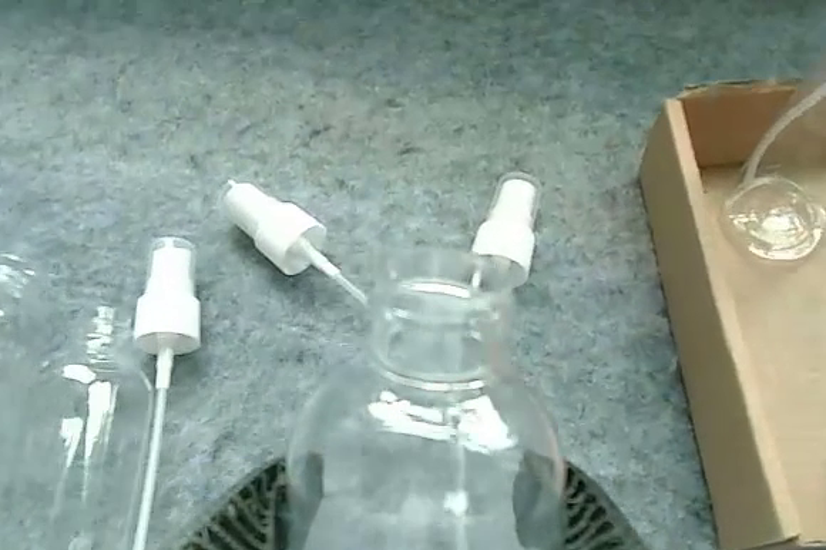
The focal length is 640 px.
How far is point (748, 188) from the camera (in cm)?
25.3
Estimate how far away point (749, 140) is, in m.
0.236
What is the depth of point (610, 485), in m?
0.213
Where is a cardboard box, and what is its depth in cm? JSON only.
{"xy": [755, 324], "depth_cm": 23.2}
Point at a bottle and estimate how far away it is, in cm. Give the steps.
Location: (56, 545)
Opposite edges: (1, 477), (138, 498)
Size in pixels = √((138 - 1)² + (498 - 477)²) = 139 px
True size ≈ 5.1 cm
Distance from the camera = focal length × true size / size in pixels = 640 × 5.1 / 139 = 23.5 cm
